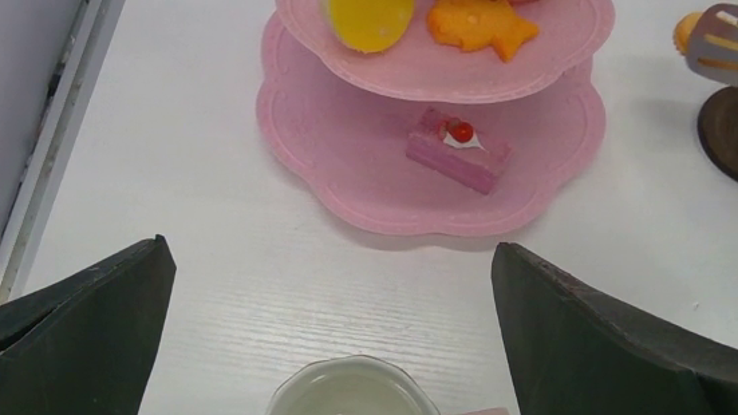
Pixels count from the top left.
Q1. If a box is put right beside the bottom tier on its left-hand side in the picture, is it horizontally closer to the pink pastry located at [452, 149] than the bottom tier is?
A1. no

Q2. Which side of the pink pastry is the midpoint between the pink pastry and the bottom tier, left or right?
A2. left

